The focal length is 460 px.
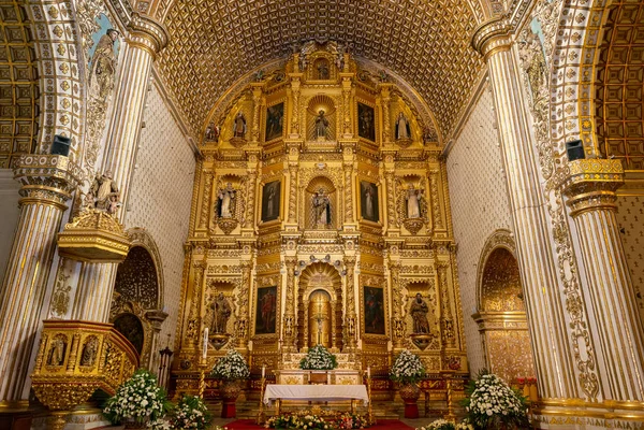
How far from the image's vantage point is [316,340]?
17.4 meters

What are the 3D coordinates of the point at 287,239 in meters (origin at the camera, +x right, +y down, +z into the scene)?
(-1.39, 0.96, 18.12)

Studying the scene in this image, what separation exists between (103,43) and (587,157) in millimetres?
11402

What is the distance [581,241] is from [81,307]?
10451 mm

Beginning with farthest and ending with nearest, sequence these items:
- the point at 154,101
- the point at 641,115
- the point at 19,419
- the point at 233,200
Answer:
the point at 233,200 > the point at 154,101 > the point at 641,115 > the point at 19,419

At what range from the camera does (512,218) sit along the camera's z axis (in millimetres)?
11242

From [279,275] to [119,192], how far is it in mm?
8078

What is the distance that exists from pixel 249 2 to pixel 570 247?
15.5 m

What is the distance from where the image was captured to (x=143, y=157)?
1406 centimetres

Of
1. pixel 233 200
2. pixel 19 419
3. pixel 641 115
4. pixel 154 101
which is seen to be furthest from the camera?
pixel 233 200

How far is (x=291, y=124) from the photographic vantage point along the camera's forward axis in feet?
65.8

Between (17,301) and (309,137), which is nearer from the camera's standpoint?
(17,301)

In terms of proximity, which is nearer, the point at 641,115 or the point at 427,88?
the point at 641,115

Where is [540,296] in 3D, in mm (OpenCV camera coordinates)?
(4876, 1809, 10164)

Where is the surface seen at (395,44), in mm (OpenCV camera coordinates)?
(3283, -7596, 20328)

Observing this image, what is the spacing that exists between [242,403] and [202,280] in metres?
5.07

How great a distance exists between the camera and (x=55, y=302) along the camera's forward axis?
29.9ft

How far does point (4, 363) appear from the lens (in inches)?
319

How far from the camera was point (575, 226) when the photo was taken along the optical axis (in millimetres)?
9523

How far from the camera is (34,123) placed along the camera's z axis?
33.9 ft

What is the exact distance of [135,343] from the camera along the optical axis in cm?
1493

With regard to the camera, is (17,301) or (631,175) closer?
(17,301)

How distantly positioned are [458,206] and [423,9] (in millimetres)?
7910
